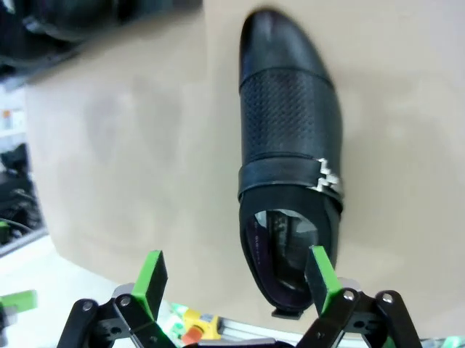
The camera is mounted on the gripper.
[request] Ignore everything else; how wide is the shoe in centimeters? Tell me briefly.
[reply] roughly 8.1 cm
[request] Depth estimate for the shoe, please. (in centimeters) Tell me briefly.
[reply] The depth is 18.8 cm.
